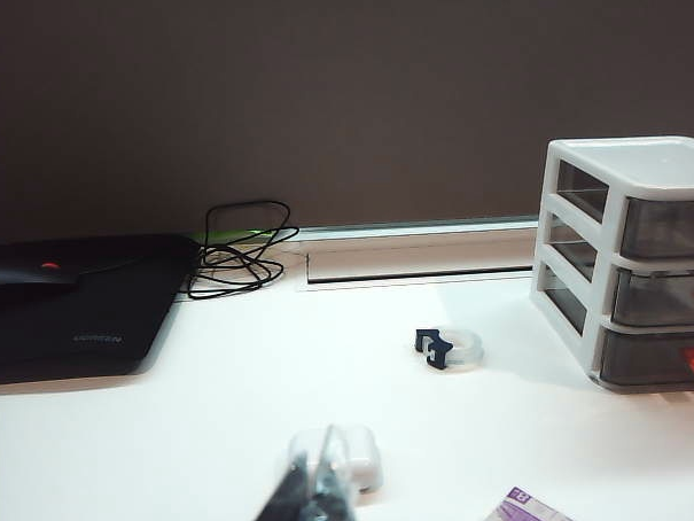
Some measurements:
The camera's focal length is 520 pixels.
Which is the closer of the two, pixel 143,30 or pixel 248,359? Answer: pixel 248,359
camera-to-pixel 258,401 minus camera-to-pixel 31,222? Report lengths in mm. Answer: -274 mm
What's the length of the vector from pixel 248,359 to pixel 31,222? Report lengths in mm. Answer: 405 mm
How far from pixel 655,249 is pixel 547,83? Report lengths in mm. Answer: 357 mm
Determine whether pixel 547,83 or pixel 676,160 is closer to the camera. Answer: pixel 676,160
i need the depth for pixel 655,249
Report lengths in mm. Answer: 354 mm
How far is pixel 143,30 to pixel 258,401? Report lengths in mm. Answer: 440 mm
